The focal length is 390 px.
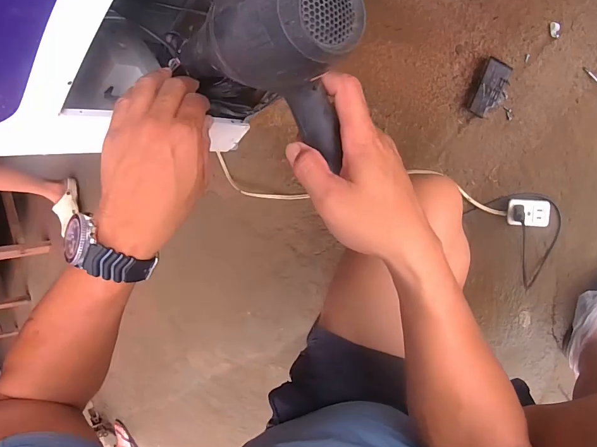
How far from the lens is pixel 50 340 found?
10.37 inches

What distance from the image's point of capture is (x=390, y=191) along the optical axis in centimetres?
26.0

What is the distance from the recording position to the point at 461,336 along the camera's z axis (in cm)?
27.3

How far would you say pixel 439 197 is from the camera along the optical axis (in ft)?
1.63

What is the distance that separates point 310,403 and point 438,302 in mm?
291

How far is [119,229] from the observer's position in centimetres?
26.1

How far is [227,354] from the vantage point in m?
1.03

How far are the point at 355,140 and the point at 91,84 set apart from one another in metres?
0.28

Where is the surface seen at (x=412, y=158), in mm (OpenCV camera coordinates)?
(206, -110, 667)

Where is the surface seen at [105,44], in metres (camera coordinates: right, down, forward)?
(-0.196, -0.187, 0.337)

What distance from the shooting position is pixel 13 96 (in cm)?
20.5

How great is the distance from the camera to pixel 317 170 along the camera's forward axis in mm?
272

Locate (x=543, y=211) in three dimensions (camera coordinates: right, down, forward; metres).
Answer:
(0.426, -0.009, 0.573)

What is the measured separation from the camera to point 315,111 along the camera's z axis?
27.2cm

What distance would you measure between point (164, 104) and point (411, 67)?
1.666 feet
